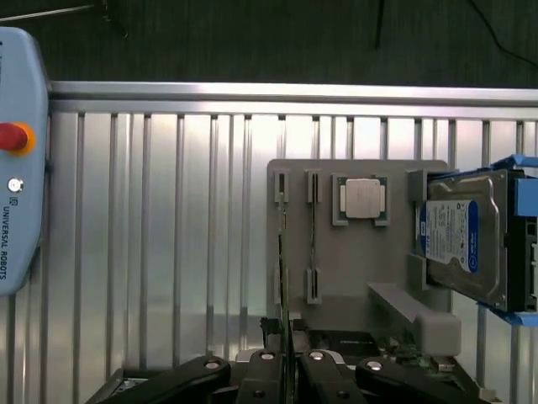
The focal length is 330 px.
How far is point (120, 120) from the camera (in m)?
0.39
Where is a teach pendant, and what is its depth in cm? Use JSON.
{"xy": [16, 167], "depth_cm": 35.7}
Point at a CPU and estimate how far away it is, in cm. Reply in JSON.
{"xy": [362, 199], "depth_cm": 36.3}
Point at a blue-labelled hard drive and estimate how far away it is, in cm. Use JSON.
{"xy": [462, 235], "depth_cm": 27.7}
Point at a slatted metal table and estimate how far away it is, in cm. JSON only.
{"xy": [168, 235], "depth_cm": 38.8}
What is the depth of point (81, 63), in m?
1.22
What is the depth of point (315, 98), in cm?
38.8
